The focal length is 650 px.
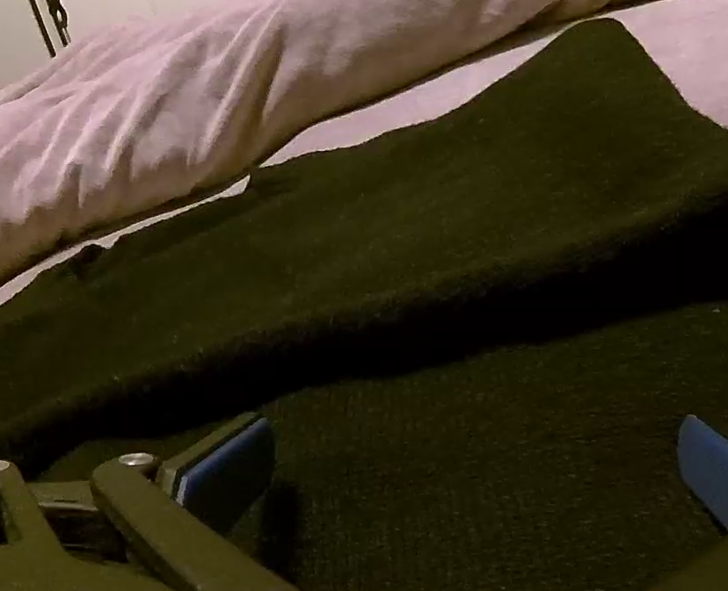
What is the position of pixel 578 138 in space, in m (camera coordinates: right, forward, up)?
(0.074, 0.217, 0.055)

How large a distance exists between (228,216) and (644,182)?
268 mm

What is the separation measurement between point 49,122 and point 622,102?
1.793ft

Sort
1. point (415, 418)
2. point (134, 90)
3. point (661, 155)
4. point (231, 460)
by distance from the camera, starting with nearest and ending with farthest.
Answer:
point (231, 460) → point (415, 418) → point (661, 155) → point (134, 90)

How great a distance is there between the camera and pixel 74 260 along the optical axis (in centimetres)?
42.8

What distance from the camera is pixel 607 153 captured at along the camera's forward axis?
19.7cm

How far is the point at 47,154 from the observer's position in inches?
21.64

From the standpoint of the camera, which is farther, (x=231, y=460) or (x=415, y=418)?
(x=415, y=418)

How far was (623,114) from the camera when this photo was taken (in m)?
0.208

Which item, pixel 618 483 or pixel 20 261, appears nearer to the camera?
pixel 618 483

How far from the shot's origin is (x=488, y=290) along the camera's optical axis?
0.162m

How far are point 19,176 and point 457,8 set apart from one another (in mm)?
425

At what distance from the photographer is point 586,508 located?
11.4cm

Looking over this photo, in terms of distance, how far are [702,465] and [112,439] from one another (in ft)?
0.587

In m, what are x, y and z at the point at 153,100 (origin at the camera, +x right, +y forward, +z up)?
(-0.190, 0.541, 0.167)

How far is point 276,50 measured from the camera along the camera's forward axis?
52.7 centimetres

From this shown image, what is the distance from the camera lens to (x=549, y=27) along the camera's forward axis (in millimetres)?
550

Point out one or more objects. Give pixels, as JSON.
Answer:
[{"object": "black garment", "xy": [431, 236]}]
